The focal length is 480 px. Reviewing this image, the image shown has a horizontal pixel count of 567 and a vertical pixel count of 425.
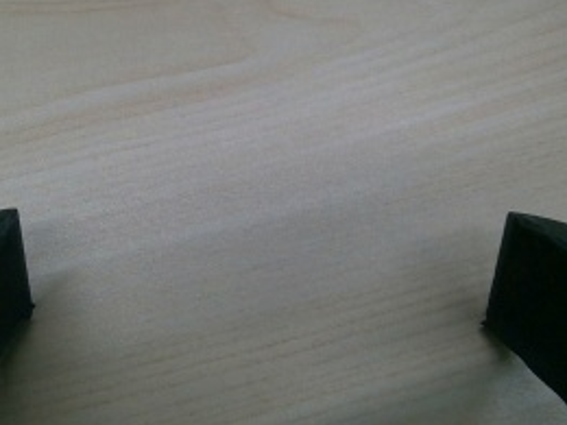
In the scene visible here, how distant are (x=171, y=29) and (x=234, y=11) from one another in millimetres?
20

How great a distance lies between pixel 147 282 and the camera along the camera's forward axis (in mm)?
101

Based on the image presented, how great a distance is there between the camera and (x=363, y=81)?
0.432 ft

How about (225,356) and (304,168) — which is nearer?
(225,356)

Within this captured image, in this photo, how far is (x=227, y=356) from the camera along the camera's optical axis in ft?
0.321

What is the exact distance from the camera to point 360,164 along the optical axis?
12.1 centimetres

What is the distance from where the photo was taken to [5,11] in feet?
0.417

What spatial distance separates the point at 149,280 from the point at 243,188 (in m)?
0.031

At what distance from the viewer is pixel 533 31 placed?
14.8 cm

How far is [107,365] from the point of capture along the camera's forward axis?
0.093 metres

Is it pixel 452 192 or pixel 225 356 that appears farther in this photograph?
pixel 452 192

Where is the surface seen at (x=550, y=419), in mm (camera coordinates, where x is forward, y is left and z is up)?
(103, -52, -41)

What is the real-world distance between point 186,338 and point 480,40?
4.63 inches

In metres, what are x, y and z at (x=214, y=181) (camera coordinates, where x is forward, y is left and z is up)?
(0.114, 0.017, 0.007)

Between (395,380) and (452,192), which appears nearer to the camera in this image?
(395,380)

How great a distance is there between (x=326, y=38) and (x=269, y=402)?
9.8cm

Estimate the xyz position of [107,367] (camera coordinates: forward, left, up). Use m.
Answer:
(0.093, 0.036, -0.032)

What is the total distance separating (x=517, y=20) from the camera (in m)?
0.150

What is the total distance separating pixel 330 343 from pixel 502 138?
0.233ft

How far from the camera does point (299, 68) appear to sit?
0.429 feet

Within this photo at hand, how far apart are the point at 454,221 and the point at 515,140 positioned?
30 mm
